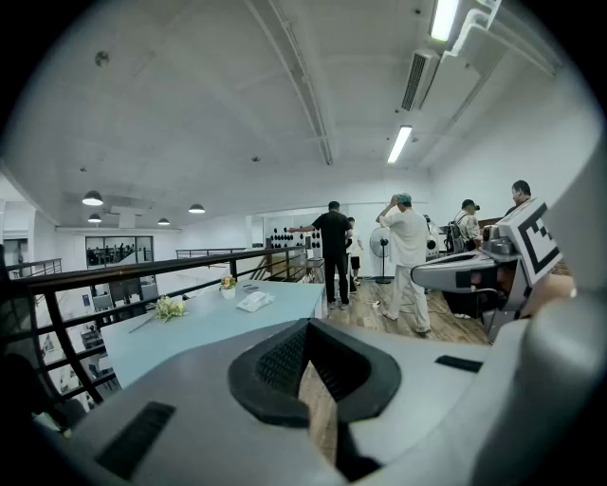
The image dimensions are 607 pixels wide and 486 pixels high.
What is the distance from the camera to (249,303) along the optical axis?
68.3 centimetres

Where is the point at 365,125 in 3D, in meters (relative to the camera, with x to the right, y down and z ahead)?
(1.185, -2.363, 2.226)

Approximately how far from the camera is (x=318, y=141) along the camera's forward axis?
275.0 centimetres

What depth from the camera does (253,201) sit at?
13.966ft

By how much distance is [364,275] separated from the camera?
3745 millimetres

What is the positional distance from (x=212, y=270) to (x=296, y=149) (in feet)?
15.92

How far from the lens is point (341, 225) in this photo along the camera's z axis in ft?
7.21

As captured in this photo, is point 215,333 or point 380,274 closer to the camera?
point 215,333

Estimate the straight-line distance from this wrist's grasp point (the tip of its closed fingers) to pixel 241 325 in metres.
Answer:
0.58

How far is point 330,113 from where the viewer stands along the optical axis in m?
1.93

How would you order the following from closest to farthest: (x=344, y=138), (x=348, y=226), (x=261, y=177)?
(x=348, y=226) < (x=344, y=138) < (x=261, y=177)

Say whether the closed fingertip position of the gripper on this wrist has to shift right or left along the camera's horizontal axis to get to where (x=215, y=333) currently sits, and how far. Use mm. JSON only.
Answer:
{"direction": "left", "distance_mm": 353}

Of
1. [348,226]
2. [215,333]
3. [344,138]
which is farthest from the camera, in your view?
[344,138]

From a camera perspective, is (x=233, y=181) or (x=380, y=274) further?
(x=233, y=181)

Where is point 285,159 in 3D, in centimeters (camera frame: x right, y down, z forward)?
(-55.0, -238.9, 364.8)

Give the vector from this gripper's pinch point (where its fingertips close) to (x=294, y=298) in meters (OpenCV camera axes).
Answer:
(-0.076, 0.274, 0.736)

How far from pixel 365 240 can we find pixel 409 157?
2.54 metres

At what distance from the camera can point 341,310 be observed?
6.997 feet

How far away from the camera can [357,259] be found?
3.41 meters

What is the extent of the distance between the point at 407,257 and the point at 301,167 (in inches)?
144.98

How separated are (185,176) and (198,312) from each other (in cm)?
491.2

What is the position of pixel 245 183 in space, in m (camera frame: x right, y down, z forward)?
(-1.970, -2.008, 4.262)

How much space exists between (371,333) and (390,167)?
181.86 inches

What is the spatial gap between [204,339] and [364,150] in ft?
14.09

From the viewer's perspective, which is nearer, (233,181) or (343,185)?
(343,185)

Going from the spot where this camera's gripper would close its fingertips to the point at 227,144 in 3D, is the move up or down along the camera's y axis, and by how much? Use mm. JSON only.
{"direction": "up", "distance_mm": 2426}

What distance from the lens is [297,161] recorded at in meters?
3.87
